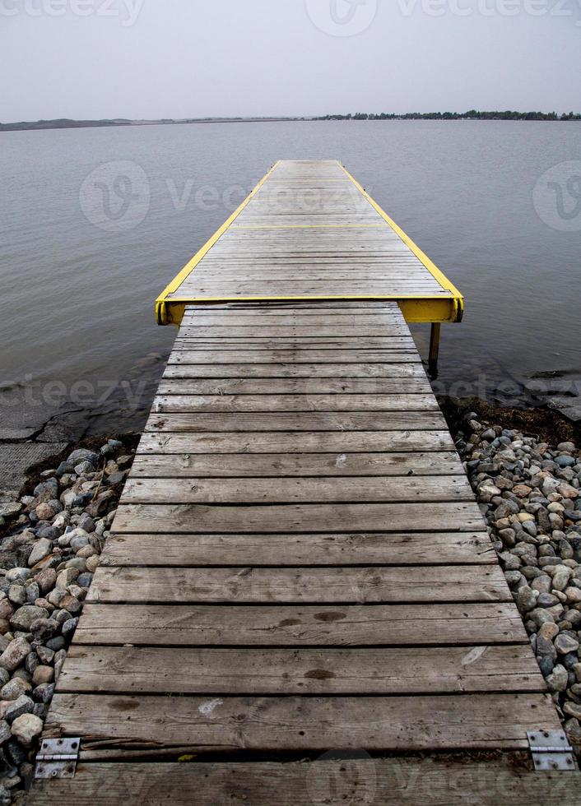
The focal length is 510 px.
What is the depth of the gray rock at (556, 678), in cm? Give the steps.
Edges: (557, 664), (557, 692)
Physical size: about 12.9 cm
Size in the image = 692 - 664 = 28 px
Distance from the camera = focal length * physical size / size in the image = 510 * 12.9 / 28 = 235.0 cm
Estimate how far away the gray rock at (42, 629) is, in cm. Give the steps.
Edges: (30, 629), (58, 629)
Physical size: about 14.3 cm
Size in the image = 58 - 30 = 28 px
Distance from the camera = focal length * physical size / size in the image = 510 * 14.3 / 28 = 260.5 cm
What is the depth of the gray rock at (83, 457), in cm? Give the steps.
Edges: (66, 461), (97, 454)
Physical size: about 29.8 cm
Size in the image = sqrt((97 - 66)^2 + (461 - 454)^2) = 32 px
Distance from the camera = focal length * physical size / size in the image = 510 * 29.8 / 32 = 474.9 cm
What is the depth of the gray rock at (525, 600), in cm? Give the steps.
Edges: (527, 584), (527, 612)
Physical size: about 14.7 cm
Size in the image = 612 - 584 = 28 px
Distance from the camera = focal length * physical size / size in the image = 510 * 14.7 / 28 = 267.8 cm
